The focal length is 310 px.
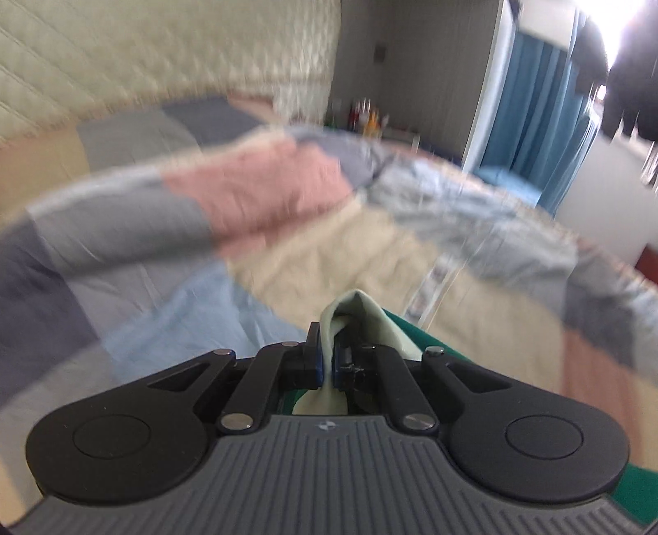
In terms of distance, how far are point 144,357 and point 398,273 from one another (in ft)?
0.99

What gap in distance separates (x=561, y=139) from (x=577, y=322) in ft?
5.23

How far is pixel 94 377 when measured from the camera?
0.616 ft

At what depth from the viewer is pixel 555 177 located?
103.2cm

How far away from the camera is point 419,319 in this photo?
1.077 ft

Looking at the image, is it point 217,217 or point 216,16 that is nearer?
point 217,217

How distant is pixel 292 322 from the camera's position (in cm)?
29.7

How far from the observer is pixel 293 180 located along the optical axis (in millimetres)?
402

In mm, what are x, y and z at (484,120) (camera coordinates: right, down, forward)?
(729, -648, 1207)

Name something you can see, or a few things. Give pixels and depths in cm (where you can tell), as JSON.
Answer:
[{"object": "patchwork quilt", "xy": [255, 194], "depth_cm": 35.8}, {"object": "green garment", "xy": [415, 333]}]

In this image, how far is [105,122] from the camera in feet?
1.20

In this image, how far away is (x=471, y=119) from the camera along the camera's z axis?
1.06 metres

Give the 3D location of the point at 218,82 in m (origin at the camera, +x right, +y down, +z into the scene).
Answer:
(-0.246, -0.393, 0.573)

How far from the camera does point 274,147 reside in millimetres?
443

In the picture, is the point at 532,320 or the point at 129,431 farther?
the point at 532,320

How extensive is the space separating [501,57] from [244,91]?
1.24 meters

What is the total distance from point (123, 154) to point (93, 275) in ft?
0.66
